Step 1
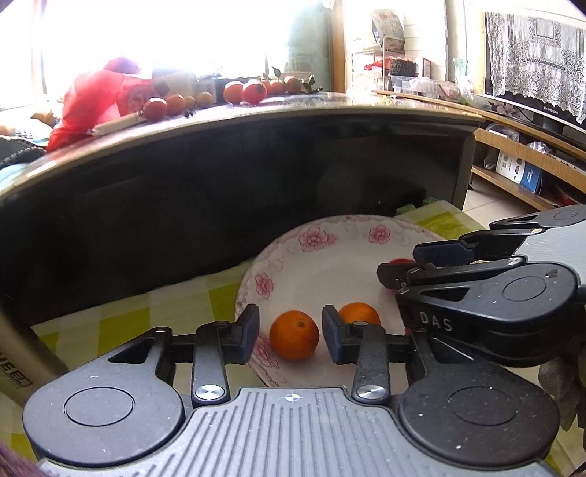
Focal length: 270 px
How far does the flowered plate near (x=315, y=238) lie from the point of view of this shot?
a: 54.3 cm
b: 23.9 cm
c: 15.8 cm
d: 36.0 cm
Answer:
b
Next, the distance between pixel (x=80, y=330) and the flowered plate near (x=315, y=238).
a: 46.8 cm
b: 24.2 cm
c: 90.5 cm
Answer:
b
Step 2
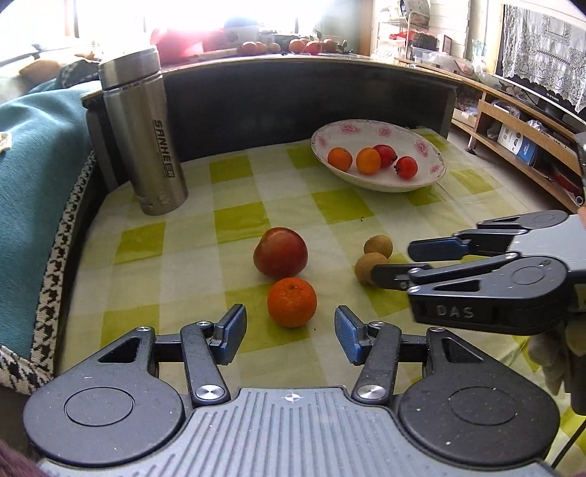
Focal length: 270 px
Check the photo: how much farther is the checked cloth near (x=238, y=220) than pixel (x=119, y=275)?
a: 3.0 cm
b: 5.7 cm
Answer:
b
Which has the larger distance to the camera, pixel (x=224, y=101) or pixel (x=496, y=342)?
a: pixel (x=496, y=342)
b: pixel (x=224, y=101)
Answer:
b
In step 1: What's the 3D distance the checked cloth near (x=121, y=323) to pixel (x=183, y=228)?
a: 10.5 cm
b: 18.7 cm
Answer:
a
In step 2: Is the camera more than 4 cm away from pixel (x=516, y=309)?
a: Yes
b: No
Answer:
a
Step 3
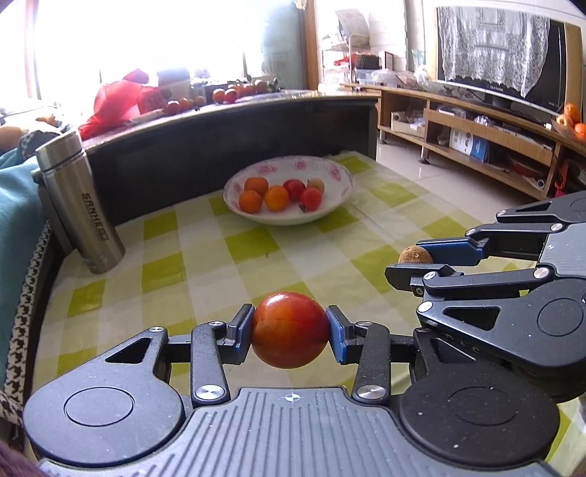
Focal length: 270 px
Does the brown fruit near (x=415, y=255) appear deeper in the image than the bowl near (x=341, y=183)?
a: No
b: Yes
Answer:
a
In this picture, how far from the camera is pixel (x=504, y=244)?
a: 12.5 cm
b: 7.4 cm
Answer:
a
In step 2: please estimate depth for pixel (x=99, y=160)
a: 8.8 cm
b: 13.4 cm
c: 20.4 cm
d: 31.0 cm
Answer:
d
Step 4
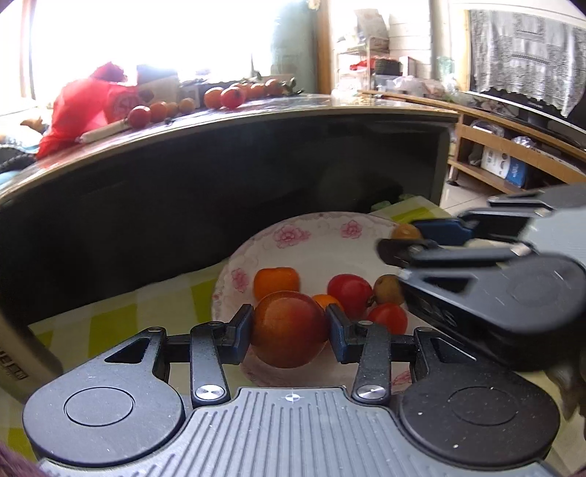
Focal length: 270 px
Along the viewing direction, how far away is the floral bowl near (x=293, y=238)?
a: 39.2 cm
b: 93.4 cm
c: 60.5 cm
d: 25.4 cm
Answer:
d
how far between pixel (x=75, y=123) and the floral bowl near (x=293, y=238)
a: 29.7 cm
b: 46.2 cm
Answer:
b
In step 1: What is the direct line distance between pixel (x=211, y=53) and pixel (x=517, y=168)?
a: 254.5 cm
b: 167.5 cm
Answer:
a
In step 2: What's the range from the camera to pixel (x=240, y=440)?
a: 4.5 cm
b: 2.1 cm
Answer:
a
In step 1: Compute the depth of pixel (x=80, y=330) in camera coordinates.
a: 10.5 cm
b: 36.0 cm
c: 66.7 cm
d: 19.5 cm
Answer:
d
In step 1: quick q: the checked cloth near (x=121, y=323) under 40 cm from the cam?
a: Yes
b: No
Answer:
a
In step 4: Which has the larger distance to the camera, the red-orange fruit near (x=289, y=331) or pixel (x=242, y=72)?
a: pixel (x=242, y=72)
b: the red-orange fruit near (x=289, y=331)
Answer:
a
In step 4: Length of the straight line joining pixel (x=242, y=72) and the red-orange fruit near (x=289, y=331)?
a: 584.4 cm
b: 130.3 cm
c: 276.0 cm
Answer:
c
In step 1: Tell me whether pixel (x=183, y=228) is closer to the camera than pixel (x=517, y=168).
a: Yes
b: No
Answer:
a
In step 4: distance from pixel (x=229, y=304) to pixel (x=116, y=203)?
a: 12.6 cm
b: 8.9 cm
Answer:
a
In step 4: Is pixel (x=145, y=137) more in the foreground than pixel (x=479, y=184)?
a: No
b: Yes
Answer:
b
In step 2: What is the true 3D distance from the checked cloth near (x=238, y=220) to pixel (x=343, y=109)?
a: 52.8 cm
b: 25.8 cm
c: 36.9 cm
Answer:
b
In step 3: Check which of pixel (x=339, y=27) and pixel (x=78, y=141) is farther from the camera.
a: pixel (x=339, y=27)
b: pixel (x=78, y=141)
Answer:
a
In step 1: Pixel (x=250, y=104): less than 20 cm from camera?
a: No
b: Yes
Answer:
a
